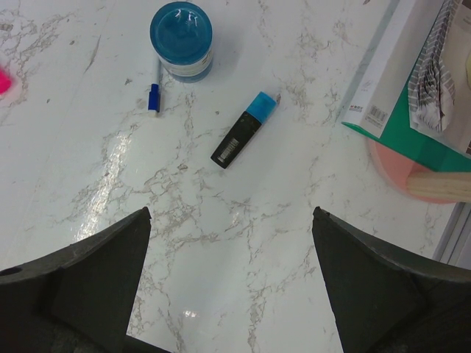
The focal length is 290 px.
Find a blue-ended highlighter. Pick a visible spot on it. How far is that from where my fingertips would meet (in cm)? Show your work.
Where the fingertips would meet: pixel (230, 217), depth ≈ 14.9 cm
Blue-ended highlighter: pixel (260, 109), depth ≈ 35.4 cm
Ahead = object depth − fingertip depth = 35.4 − 14.9 = 20.5 cm
Right of the fingertips ≈ 3.5 cm
Down from the fingertips ≈ -10.3 cm
Distance = √(ahead² + right² + down²) = √(20.5² + 3.5² + (-10.3)²) = 23.2 cm
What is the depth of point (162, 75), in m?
0.364
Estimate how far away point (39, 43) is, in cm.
35.6
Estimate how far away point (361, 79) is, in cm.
34.5
